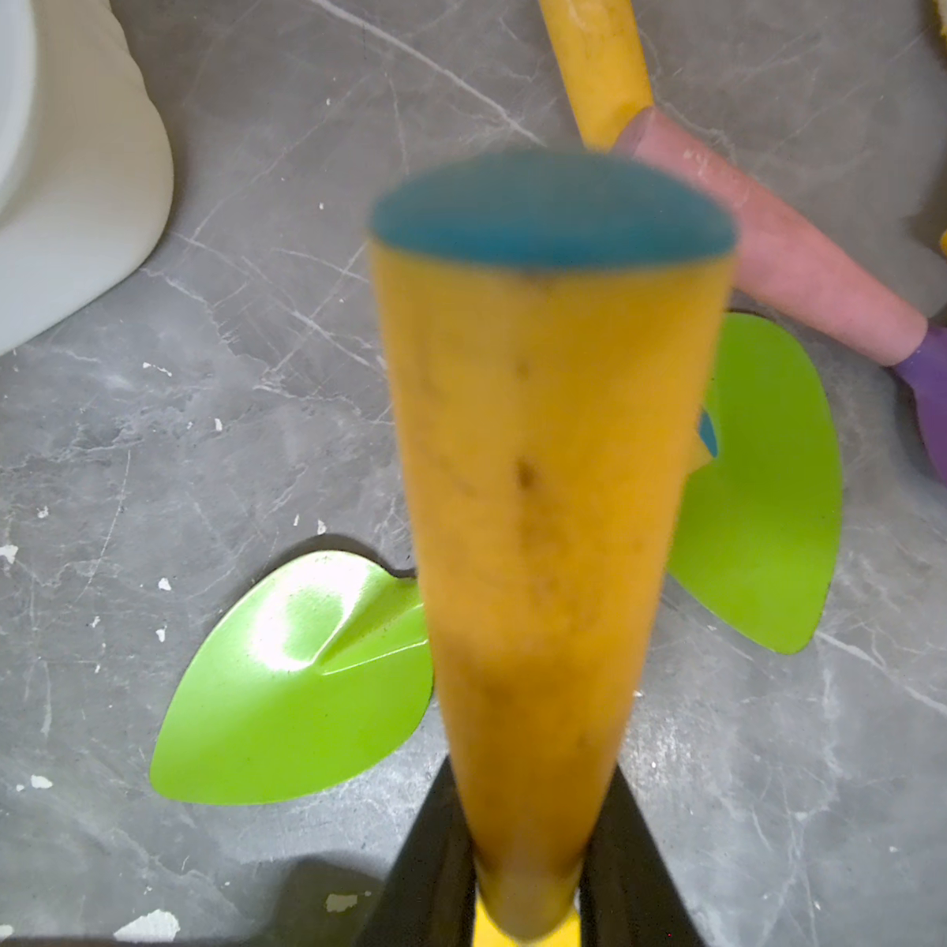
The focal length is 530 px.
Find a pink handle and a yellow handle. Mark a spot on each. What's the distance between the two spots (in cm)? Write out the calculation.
Pink handle: pixel (799, 274), depth ~ 14.8 cm
Yellow handle: pixel (594, 37), depth ~ 14.8 cm
Offset across the image ~ 8.4 cm
Depth offset = 14.8 - 14.8 = 0.0 cm
Distance = sqrt(offset across the image**2 + depth offset**2) = sqrt(8.4**2 + 0.0**2) = 8.4 cm
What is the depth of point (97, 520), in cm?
20.1
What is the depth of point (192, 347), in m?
0.196
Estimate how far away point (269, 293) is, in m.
0.193
